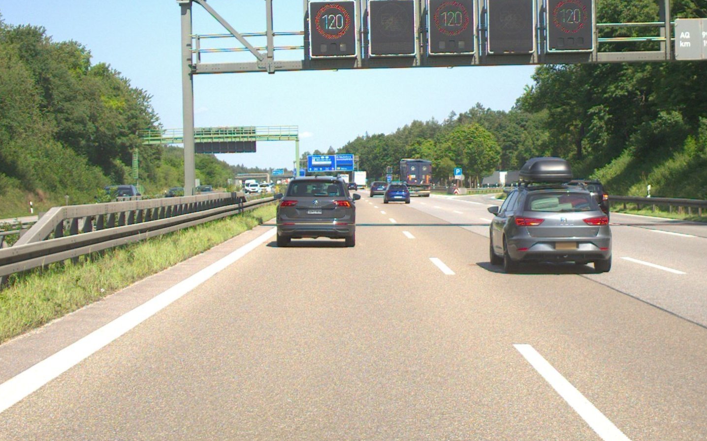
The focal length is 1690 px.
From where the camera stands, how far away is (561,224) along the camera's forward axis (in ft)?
84.0

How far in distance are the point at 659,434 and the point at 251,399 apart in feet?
9.83

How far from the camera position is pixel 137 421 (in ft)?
34.6

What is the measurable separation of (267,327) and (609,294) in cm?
619

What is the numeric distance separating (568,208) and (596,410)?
48.8 feet

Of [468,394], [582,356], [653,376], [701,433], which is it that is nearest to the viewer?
[701,433]

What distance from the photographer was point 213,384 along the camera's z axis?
40.8 ft

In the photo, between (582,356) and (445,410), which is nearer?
(445,410)

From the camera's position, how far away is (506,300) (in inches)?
826

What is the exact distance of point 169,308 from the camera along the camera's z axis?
64.3 feet

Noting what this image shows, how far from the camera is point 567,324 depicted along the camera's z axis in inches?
691

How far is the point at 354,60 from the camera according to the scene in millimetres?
54437

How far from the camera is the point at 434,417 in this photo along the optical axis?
10746 millimetres

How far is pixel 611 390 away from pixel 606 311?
6981 mm

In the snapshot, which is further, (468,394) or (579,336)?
(579,336)

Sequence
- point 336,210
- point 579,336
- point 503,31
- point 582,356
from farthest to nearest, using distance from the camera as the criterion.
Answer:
point 503,31
point 336,210
point 579,336
point 582,356

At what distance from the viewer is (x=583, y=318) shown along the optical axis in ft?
60.0

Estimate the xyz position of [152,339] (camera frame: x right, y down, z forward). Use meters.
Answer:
(-1.90, 1.12, 15.95)

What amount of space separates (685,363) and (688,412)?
294cm

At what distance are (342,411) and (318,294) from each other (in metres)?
11.0

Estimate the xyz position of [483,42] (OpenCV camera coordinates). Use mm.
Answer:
(4188, -5700, 54071)

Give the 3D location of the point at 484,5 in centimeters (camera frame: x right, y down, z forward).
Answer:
(418, -684, 5379)

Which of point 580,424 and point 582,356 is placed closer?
point 580,424
